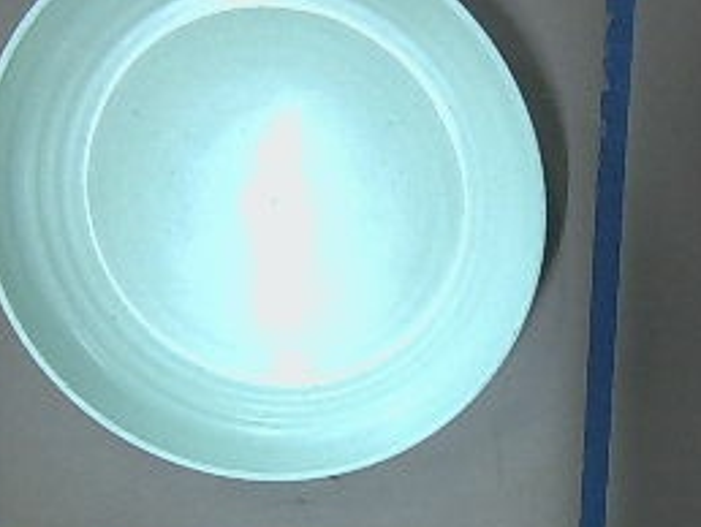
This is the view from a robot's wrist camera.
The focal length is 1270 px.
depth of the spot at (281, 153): 46 cm
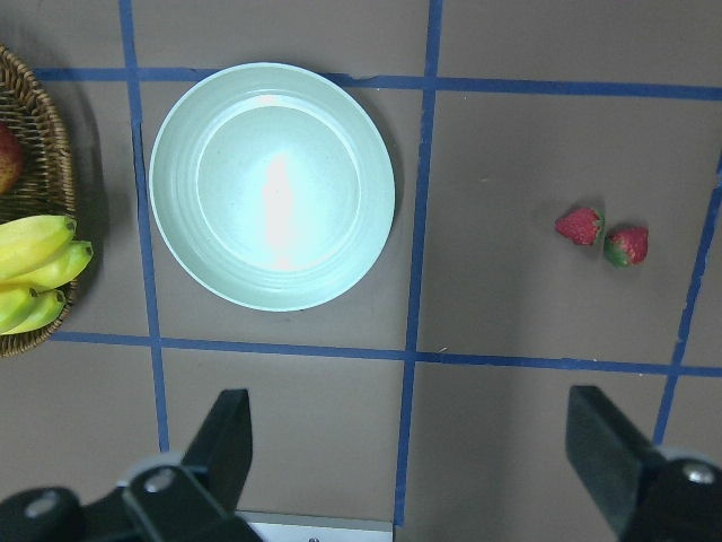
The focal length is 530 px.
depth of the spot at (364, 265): 44 cm
